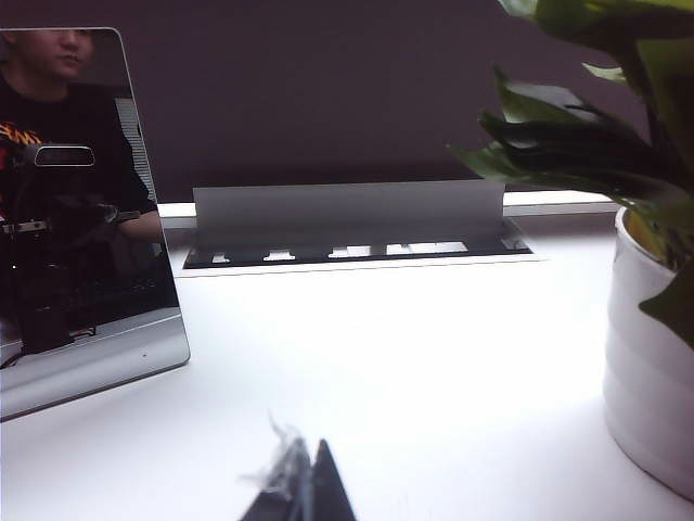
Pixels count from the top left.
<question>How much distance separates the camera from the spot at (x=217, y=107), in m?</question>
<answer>The camera is 0.548 m from the spot at (x=217, y=107).</answer>
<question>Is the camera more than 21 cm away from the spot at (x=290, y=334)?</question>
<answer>yes</answer>
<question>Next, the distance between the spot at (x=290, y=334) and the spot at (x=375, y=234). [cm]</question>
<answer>I'd say 21.1 cm.</answer>
